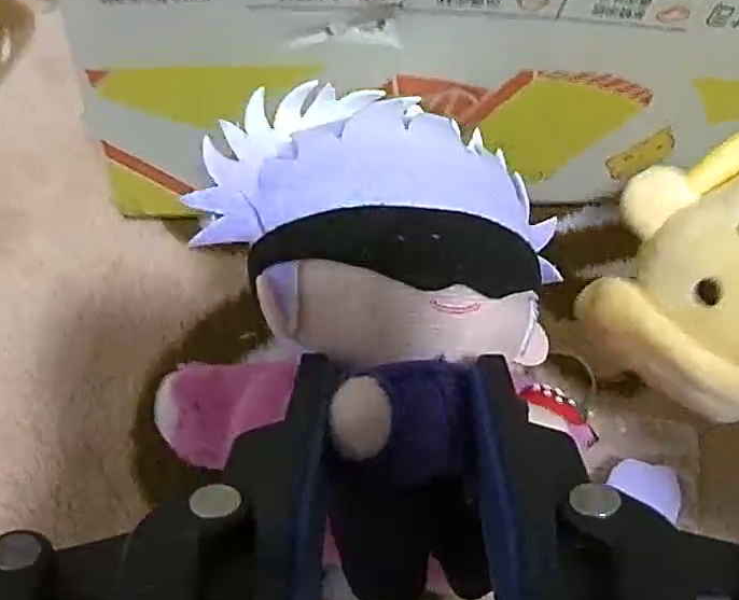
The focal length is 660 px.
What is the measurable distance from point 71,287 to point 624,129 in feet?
0.62

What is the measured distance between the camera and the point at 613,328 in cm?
15.8

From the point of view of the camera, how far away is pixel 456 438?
11.0 centimetres

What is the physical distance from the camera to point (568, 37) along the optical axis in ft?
0.51

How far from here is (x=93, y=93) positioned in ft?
0.51

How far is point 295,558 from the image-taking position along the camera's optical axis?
0.08 metres

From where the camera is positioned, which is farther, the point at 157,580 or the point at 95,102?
the point at 95,102

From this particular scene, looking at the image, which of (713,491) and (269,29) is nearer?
(269,29)

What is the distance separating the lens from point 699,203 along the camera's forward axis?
15.0cm

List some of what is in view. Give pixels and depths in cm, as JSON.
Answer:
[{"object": "open cardboard box", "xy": [444, 7], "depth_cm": 14.4}, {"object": "black blindfold", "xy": [386, 243], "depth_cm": 12.1}, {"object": "pink plush", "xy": [220, 406], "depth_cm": 16.9}]

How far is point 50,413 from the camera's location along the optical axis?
18.8cm

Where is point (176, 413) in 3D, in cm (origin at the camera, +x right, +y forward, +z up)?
(-5.2, 17.4, -3.2)

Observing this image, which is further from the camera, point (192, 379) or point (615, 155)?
point (615, 155)

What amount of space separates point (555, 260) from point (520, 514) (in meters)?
0.16

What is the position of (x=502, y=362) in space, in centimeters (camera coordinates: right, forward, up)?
(2.4, 11.8, -1.2)

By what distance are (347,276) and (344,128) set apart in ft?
0.10

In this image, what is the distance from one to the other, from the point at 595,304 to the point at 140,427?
134mm

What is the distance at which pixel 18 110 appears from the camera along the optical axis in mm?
238
